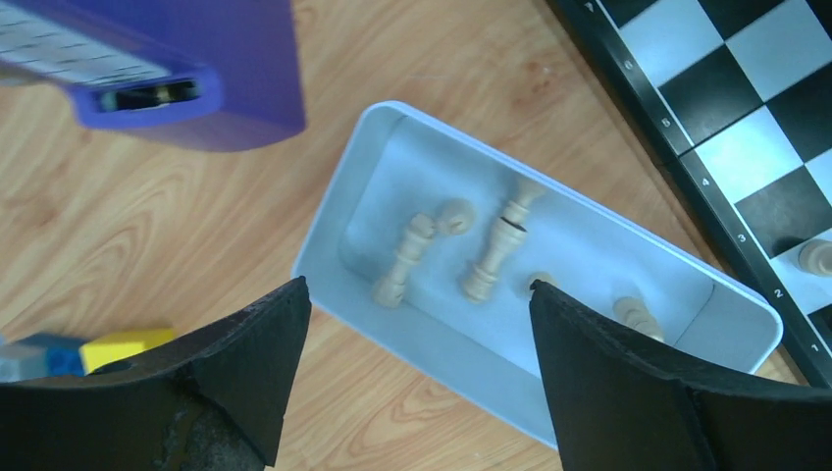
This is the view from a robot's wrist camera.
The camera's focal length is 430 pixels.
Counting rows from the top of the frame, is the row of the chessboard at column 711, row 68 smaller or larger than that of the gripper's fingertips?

smaller

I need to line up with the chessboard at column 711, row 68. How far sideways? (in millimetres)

129 right

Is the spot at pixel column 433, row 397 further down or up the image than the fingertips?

down

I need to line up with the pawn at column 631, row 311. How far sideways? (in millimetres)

107 right

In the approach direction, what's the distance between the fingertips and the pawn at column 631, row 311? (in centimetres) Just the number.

3

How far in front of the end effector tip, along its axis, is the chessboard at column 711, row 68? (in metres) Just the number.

0.10

